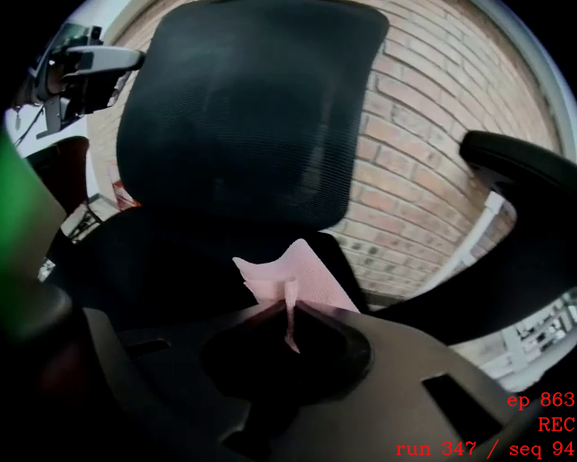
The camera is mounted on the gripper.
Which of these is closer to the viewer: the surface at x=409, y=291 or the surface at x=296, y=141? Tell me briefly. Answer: The surface at x=296, y=141, it seems.
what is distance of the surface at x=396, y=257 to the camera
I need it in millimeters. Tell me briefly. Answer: The camera is 484 mm from the surface at x=396, y=257.
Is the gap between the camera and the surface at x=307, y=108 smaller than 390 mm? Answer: Yes.
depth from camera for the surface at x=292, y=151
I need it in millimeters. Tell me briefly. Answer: It's 191 mm away.
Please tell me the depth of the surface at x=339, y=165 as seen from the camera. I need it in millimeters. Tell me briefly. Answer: It's 193 mm away.
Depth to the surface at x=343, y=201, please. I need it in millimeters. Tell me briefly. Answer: The camera is 233 mm from the surface at x=343, y=201.
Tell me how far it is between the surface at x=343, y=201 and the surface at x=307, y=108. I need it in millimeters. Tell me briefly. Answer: The distance is about 166 mm.
